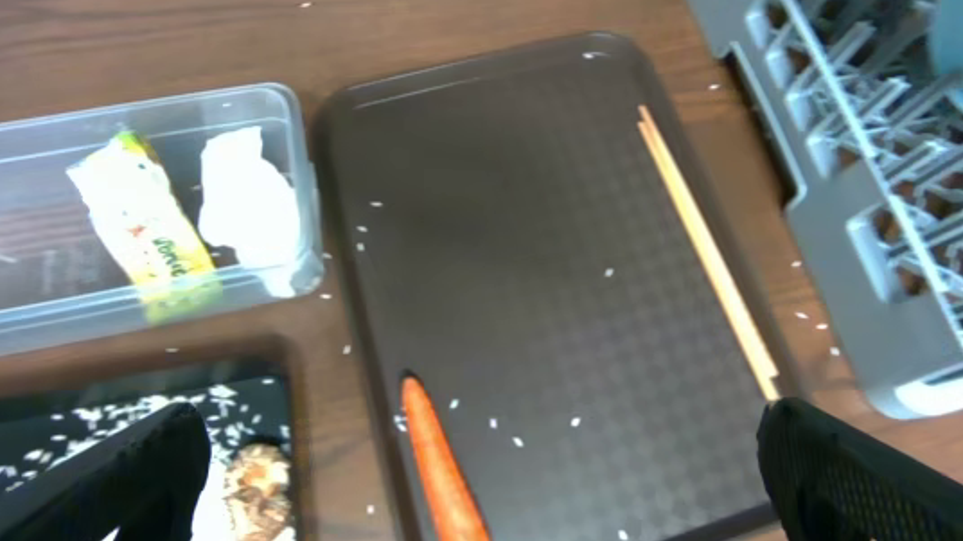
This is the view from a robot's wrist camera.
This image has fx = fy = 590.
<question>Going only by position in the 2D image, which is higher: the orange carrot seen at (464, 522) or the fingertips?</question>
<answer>the fingertips</answer>
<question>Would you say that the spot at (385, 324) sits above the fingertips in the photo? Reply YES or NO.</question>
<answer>YES</answer>
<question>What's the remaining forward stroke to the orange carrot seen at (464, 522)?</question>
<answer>182mm</answer>
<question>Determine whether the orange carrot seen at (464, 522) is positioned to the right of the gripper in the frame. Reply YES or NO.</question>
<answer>NO</answer>
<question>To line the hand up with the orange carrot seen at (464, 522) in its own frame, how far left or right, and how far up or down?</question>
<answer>14mm left, 265mm down</answer>
